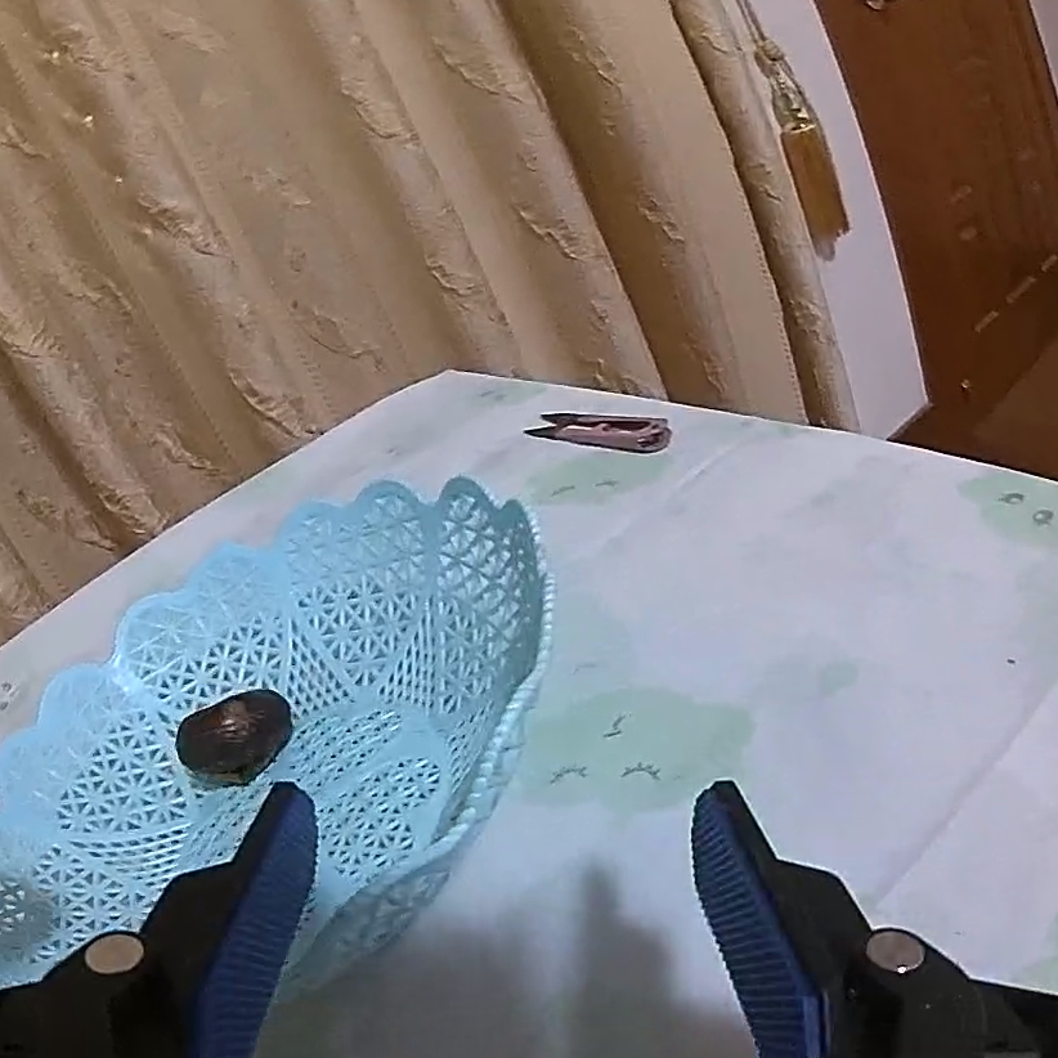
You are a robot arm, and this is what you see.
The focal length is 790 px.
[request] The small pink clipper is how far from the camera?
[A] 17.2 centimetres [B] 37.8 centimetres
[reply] B
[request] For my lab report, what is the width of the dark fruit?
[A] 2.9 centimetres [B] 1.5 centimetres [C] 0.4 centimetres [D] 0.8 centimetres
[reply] A
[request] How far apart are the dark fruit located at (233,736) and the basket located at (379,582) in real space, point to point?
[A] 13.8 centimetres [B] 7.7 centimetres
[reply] B
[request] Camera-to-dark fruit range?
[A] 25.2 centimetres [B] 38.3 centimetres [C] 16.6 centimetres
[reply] A
